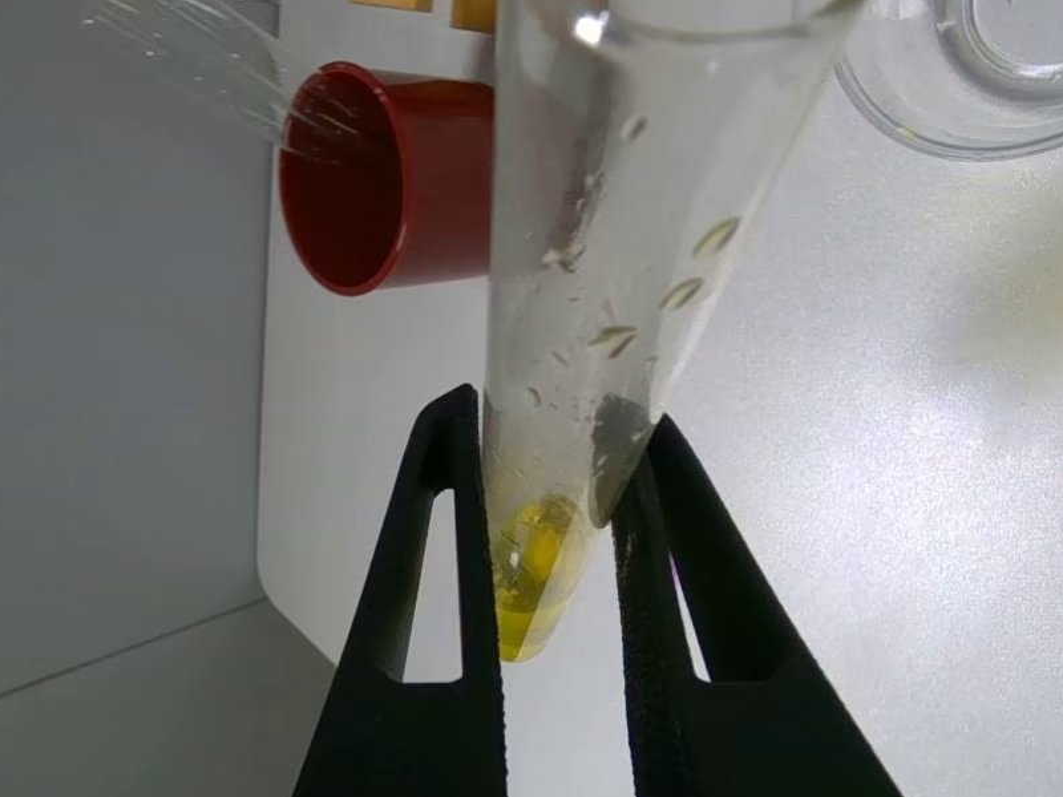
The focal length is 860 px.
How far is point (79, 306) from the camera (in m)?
0.465
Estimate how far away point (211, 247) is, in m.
0.501
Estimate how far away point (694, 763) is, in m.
0.073
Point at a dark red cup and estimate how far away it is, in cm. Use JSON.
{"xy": [366, 172], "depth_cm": 34.6}
